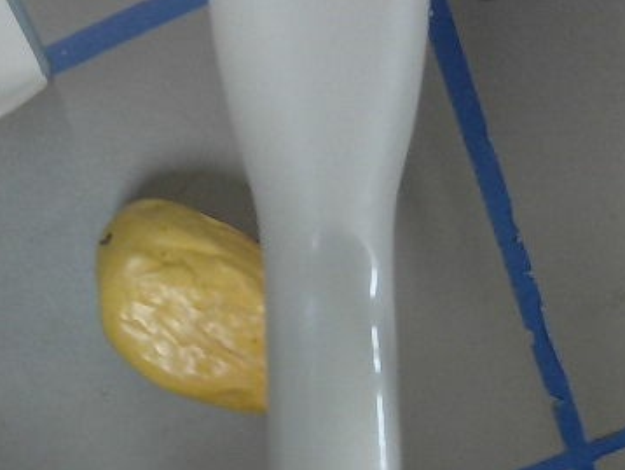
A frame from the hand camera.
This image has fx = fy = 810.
The depth of the point at [53, 366] is 32 cm.
The point at [618, 254] appears at a camera distance of 33 cm.
In the comparison between the point at [161, 32] and the point at [306, 175], the closer to the camera is the point at [306, 175].
The point at [313, 402] appears at a camera distance of 13 cm.
The estimated depth of the point at [446, 243] from the camera is 32 cm.
Measured from the camera, the point at [501, 172] is 32 cm away.
distance from the point at [313, 402] to the point at [501, 172] is roughly 21 cm
